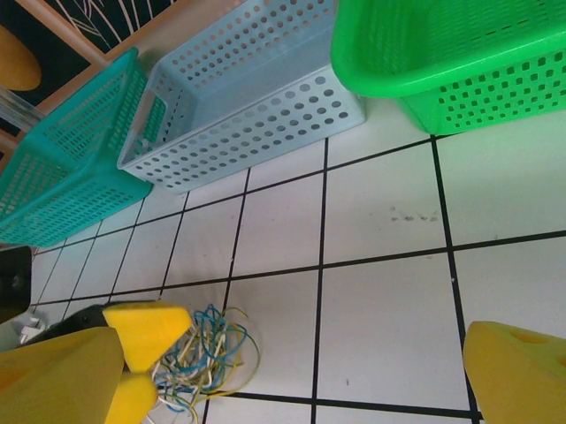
How far to the side of the end effector does the bright green plastic basket located at (x=466, y=64) lie? (Unit: centimeters)
Answer: 9.5 right
Which way in the onboard image, up or down, gets the tool pointing at the bright green plastic basket located at (x=466, y=64)?
Answer: up
30 cm forward along the gripper axis — would that still leave it short of the bright green plastic basket located at (x=466, y=64)? Answer yes or no.
Answer: no
